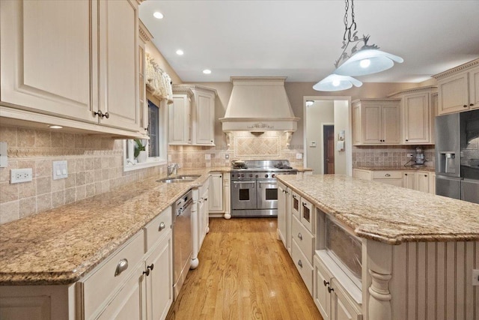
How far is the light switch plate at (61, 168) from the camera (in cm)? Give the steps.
Endpoints: (60, 160), (60, 179)
Physical size ≈ 11.6 cm
Size in the image = 179 - 160 = 19 px
Focal length ≈ 220 px
Depth = focal length · physical size / size in the image = 220 · 11.6 / 19 = 134.3 cm
